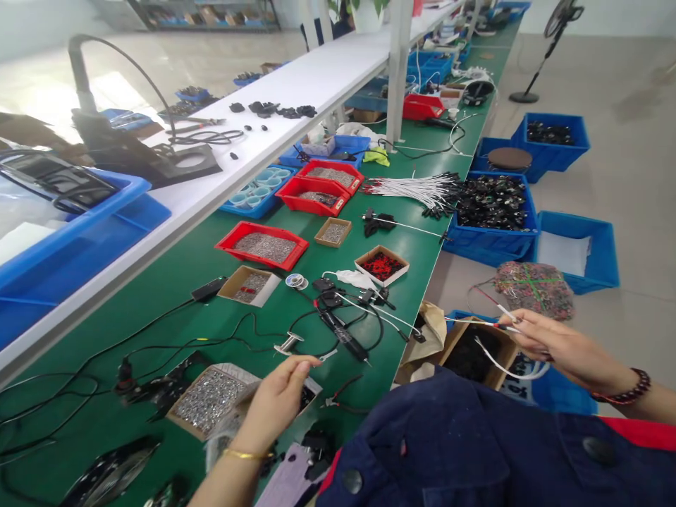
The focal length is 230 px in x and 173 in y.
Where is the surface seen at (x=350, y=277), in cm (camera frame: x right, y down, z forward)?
(4.4, 10.7, 77.1)

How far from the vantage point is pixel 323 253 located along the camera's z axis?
86.5 cm

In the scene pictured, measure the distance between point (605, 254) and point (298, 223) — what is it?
6.076ft

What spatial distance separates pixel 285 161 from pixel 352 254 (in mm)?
756

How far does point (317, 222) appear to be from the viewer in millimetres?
957

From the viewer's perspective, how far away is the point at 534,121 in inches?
61.25

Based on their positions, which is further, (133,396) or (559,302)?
(559,302)

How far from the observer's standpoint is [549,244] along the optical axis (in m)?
1.489

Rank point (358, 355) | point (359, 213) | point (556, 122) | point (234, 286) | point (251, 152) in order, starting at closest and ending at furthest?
1. point (251, 152)
2. point (358, 355)
3. point (234, 286)
4. point (359, 213)
5. point (556, 122)

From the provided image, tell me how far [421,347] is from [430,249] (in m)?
0.476

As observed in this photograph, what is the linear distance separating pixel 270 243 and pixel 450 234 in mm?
987

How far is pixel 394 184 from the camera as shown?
0.990 m

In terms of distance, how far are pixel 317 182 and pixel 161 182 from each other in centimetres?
63.0

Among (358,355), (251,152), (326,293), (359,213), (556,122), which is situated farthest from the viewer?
(556,122)

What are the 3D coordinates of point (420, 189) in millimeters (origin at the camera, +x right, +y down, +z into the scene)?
(365, -378, 952)

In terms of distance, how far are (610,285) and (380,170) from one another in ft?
5.109

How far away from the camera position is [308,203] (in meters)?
0.915

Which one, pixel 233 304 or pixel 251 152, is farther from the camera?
pixel 233 304

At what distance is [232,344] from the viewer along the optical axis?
73.0 cm

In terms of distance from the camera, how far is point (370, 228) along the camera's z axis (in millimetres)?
855

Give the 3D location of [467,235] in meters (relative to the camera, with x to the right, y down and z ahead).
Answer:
(0.722, -0.132, 1.176)

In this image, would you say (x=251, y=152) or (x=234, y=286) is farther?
(x=234, y=286)

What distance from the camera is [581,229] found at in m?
1.380
